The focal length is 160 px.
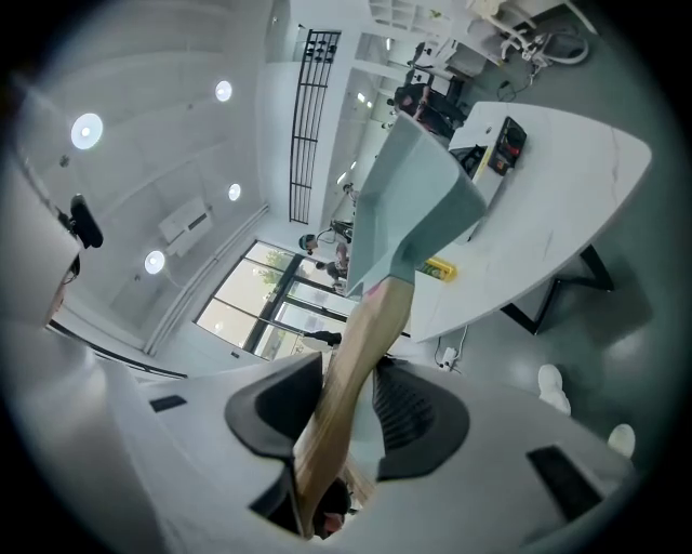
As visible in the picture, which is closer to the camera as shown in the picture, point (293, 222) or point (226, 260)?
point (226, 260)

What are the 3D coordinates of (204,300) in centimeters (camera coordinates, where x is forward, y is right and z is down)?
(382.3, -412.3, 78.3)

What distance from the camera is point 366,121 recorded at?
13.088 ft

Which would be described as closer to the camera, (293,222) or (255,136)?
(255,136)

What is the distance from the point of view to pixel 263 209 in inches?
220.02

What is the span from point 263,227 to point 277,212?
2.790ft

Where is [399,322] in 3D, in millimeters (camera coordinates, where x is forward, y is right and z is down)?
(90, 30, 29)

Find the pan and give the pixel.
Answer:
[416,211]

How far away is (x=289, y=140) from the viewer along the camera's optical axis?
379.4 centimetres

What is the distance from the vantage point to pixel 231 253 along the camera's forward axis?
4.841m

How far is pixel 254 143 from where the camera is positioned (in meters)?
3.805

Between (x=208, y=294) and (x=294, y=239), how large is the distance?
343.6 centimetres

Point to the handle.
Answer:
(362, 337)

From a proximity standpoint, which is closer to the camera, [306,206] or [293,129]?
[293,129]

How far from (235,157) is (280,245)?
3186 mm

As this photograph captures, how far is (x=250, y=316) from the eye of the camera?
4119 mm

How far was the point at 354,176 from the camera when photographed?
5.465m

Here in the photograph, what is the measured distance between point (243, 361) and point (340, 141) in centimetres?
635.0

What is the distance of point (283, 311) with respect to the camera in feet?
14.899
